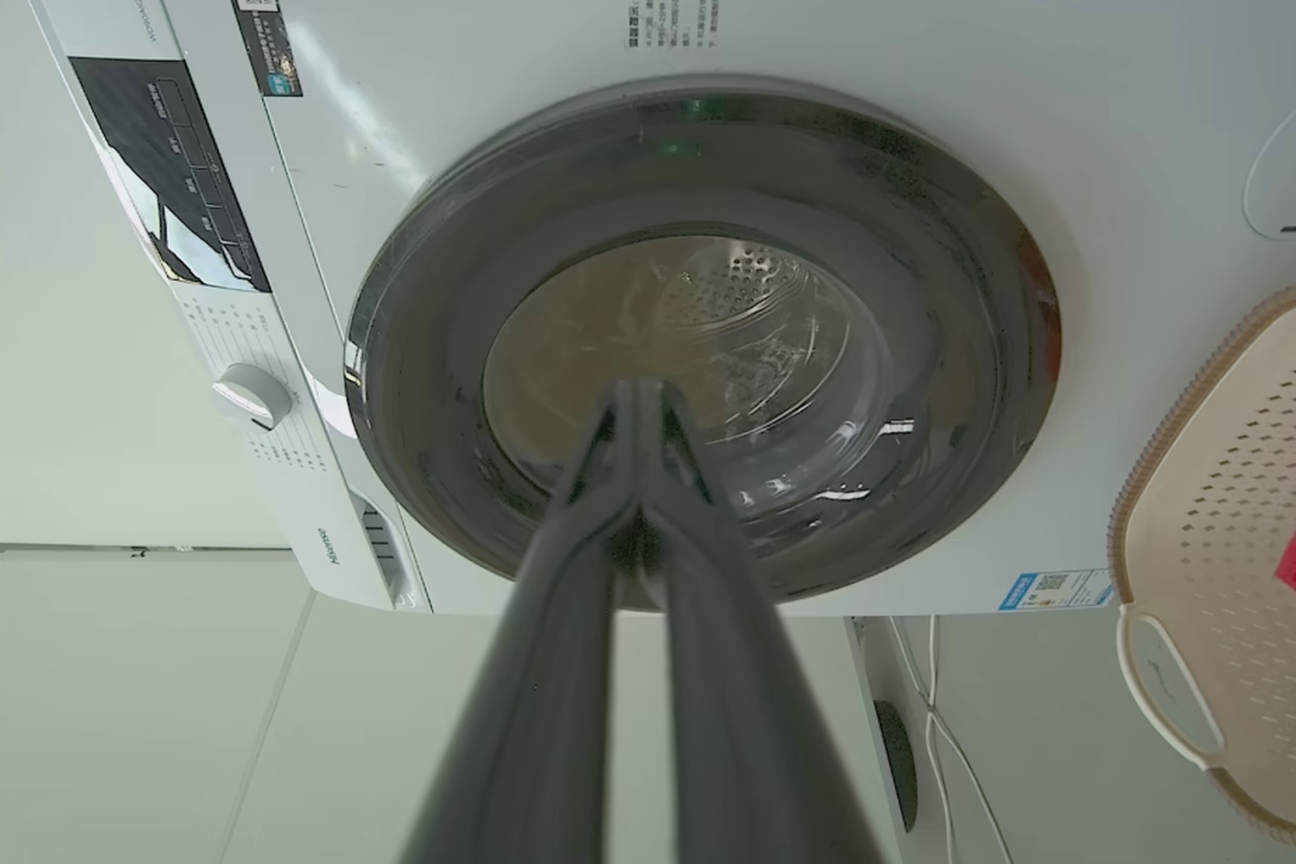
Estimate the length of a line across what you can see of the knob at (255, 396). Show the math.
Physical span ≈ 5.3 cm
Edge pixels: (225, 373), (282, 418)
Apparent span = √((282 - 225)² + (418 - 373)²) = 73 px
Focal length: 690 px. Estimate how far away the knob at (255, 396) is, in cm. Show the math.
Distance from the camera = focal length × physical span / apparent span = 690 × 5.3 / 73 = 50.1 cm
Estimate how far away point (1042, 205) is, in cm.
42.1
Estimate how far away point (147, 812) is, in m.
1.111
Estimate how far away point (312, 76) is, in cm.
37.9
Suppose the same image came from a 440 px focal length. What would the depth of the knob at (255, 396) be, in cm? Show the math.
Distance from the camera = focal length × physical span / apparent span = 440 × 5.3 / 73 = 31.9 cm
